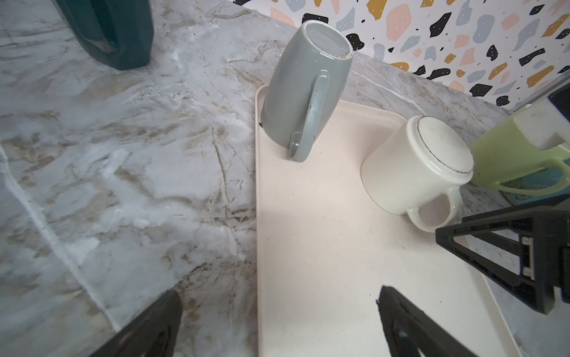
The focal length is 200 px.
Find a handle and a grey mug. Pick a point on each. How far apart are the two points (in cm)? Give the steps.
Handle: pixel (303, 136), depth ~ 19.0 cm
Grey mug: pixel (309, 77), depth ~ 17.8 cm
Offset in the image plane ~ 4.7 cm
Depth offset = 19.0 - 17.8 = 1.2 cm
Distance = sqrt(offset in the image plane**2 + depth offset**2) = sqrt(4.7**2 + 1.2**2) = 4.9 cm
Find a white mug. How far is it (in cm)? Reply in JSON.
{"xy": [420, 165], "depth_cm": 19.5}
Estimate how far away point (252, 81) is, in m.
0.282
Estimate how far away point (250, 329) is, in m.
0.154
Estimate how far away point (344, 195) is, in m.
0.238
